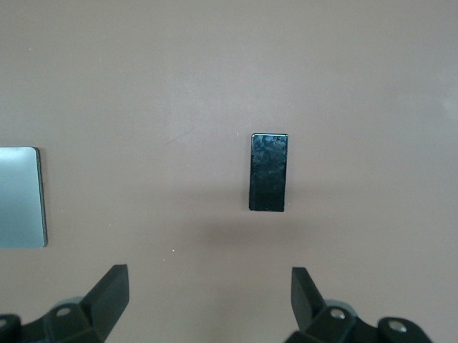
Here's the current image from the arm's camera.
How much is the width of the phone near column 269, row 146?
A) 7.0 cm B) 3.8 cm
A
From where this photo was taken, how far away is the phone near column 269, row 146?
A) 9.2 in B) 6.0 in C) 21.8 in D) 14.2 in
C
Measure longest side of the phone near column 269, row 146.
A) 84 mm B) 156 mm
B
